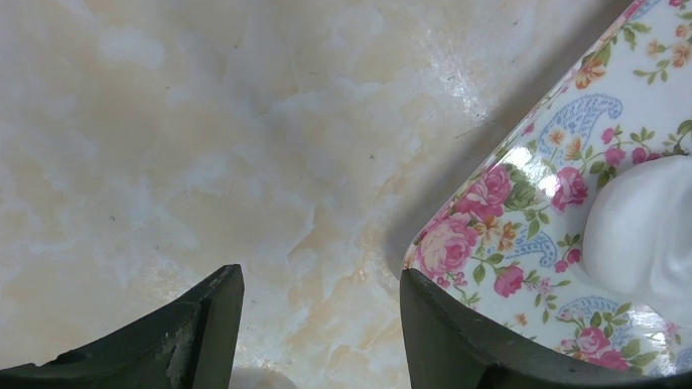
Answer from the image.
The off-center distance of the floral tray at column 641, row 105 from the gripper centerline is fifteen centimetres right.
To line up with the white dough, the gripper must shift right.
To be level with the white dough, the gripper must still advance five centimetres.
